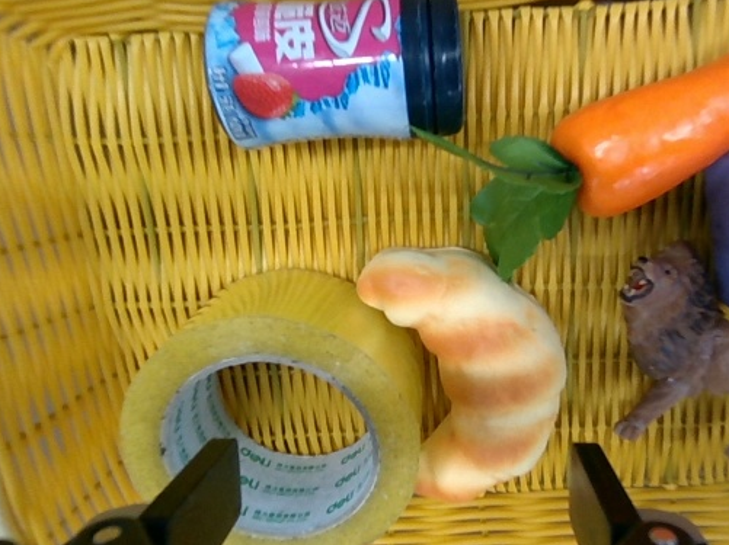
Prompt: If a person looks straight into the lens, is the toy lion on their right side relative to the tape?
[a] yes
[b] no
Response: [b]

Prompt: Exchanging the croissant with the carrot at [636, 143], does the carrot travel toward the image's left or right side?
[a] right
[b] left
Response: [b]

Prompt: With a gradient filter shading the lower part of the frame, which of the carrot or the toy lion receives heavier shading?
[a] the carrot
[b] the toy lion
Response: [b]

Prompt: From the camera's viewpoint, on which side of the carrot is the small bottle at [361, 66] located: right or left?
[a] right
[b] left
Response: [b]

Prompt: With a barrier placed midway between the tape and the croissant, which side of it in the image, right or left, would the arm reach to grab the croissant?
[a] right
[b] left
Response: [a]

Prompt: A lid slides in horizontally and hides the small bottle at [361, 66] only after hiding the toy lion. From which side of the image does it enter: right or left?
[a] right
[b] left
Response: [a]

